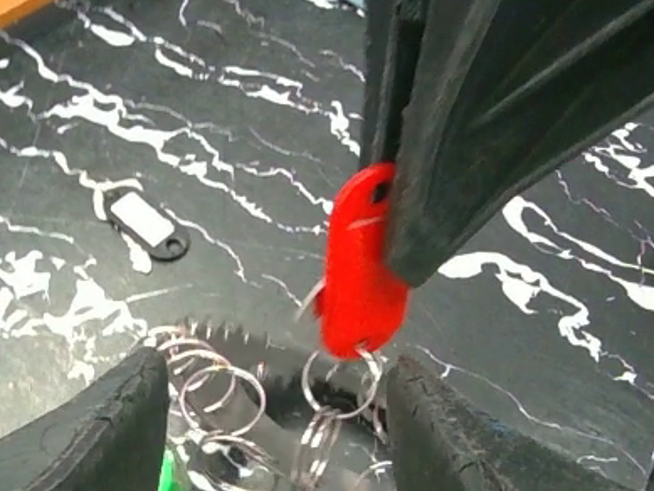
Operator: Estimate the camera's range to the point at (269, 209). No need to be exact. Spell it out.
Robot: Thirty-five centimetres
Operator: Estimate the camera's range to the point at (63, 27). No need to be exact. Spell it out.
Robot: Forty-one centimetres
Operator: Estimate the camera's range to the point at (350, 286). No need to be exact. Spell it out.
Robot: Sixteen centimetres
